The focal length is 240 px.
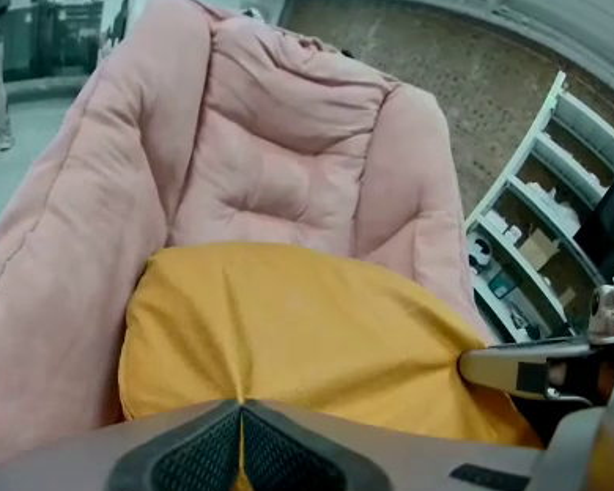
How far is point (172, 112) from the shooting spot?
29.6 centimetres

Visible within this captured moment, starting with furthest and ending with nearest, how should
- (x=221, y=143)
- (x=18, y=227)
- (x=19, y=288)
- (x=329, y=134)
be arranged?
(x=329, y=134) > (x=221, y=143) > (x=18, y=227) > (x=19, y=288)

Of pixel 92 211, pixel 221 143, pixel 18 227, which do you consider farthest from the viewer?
pixel 221 143

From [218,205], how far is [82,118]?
0.796 ft

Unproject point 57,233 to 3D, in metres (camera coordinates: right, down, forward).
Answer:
(-0.198, -0.019, 0.127)

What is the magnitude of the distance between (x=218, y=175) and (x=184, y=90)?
0.147 metres

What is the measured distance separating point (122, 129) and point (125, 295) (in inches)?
7.95

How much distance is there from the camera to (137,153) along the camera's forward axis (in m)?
0.241

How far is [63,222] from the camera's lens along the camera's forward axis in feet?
0.445

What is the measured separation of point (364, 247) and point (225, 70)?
41.3 cm

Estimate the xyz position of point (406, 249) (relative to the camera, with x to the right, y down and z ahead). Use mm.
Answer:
(171, 4, 415)

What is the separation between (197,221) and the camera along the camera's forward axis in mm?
369

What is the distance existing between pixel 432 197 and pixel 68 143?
1.769ft

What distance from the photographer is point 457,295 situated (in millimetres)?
346

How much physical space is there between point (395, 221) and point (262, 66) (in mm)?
364

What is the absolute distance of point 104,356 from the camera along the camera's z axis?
129 millimetres

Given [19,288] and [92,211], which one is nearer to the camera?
[19,288]

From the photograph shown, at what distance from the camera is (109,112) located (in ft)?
0.677

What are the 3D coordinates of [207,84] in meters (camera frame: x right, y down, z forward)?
(-0.156, -0.292, 0.362)

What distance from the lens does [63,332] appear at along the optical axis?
0.098m

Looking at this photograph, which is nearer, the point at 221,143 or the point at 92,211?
the point at 92,211

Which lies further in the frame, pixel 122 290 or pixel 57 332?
pixel 122 290

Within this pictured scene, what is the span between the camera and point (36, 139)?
1.155 meters
